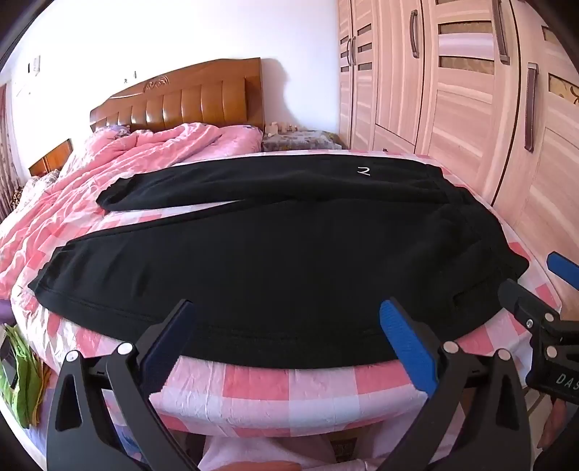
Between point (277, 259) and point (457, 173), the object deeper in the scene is point (457, 173).
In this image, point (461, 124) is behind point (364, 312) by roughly 8 inches.
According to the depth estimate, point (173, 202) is 15 inches from the camera.
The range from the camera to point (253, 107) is 59 inches.
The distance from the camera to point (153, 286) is 9 inches.
